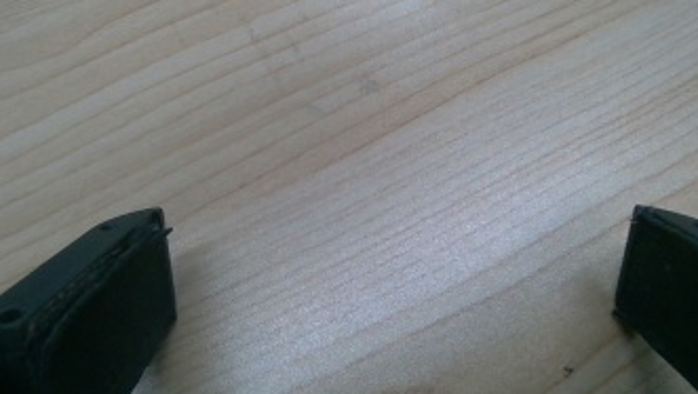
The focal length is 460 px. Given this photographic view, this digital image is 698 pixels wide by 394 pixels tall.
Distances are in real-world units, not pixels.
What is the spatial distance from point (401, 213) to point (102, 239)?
0.062 meters

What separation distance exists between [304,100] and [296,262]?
0.146 ft

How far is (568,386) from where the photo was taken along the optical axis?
0.293 feet

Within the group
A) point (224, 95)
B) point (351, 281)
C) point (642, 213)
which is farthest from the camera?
point (224, 95)

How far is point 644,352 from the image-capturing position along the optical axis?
92 millimetres

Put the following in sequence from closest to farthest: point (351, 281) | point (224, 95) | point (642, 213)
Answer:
1. point (642, 213)
2. point (351, 281)
3. point (224, 95)

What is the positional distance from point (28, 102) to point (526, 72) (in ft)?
0.440

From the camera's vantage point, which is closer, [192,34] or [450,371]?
[450,371]

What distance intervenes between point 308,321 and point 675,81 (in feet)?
0.378

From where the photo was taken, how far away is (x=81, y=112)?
0.119m

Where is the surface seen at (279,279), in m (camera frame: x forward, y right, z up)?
(0.100, -0.015, -0.018)

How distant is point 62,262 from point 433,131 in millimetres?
85

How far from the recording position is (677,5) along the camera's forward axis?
0.444ft

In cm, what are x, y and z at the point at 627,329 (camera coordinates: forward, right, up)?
(9.4, 5.7, -2.7)

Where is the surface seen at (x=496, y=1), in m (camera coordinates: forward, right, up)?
(0.137, 0.044, 0.059)

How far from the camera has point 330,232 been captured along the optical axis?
0.104m

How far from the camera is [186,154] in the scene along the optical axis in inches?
4.48

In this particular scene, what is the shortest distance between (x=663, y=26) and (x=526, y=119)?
0.056m

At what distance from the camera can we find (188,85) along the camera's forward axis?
0.123 m

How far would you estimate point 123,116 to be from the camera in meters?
0.119

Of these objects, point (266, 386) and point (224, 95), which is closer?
point (266, 386)

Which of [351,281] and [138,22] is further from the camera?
[138,22]

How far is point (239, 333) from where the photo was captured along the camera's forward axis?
3.72 inches
